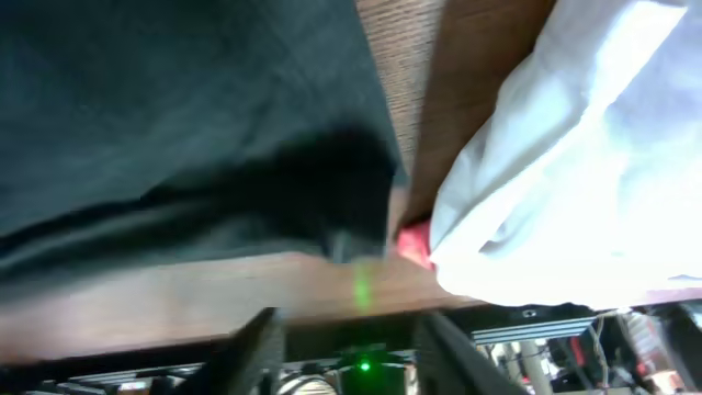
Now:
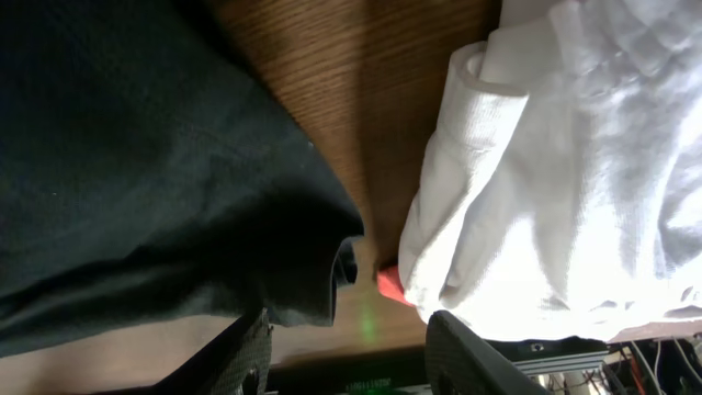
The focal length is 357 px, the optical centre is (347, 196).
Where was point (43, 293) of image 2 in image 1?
[34, 239]
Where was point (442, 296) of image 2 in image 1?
[482, 251]
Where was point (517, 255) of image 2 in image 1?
[590, 202]
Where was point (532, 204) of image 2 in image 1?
[628, 143]
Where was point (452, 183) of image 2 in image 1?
[553, 114]
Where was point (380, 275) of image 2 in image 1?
[403, 233]
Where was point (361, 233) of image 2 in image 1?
[400, 183]
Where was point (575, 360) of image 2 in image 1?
[560, 326]
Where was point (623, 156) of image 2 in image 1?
out of view
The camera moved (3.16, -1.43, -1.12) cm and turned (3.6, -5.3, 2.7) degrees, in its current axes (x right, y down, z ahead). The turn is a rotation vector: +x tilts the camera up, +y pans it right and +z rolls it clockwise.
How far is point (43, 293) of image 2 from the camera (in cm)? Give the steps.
Match in image 1: (34, 239)
Lens distortion: small
Without the rotation = (34, 239) rotated by (-3.6, 5.3, -2.7) degrees = (88, 271)
Parallax in x = 88 - 43 = 45 px
Pixels from centre = 88 - 347 = -259 px
Depth = (focal length * move right - pixels from centre * move ahead) / parallax = (357 * 3.16 - (-259) * (-1.12)) / 45 = (1128.12 - 290.08) / 45 = 838.04 / 45 = 18.6 cm
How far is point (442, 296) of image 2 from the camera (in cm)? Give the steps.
Match in image 1: (482, 251)
Lens distortion: small
Without the rotation = (482, 251) rotated by (-3.6, 5.3, -2.7) degrees = (526, 269)
Parallax in x = 526 - 442 = 84 px
Pixels from centre = 526 - 347 = 179 px
Depth = (focal length * move right - pixels from centre * move ahead) / parallax = (357 * 3.16 - 179 * (-1.12)) / 84 = (1128.12 - (-200.48)) / 84 = 1328.6 / 84 = 15.8 cm
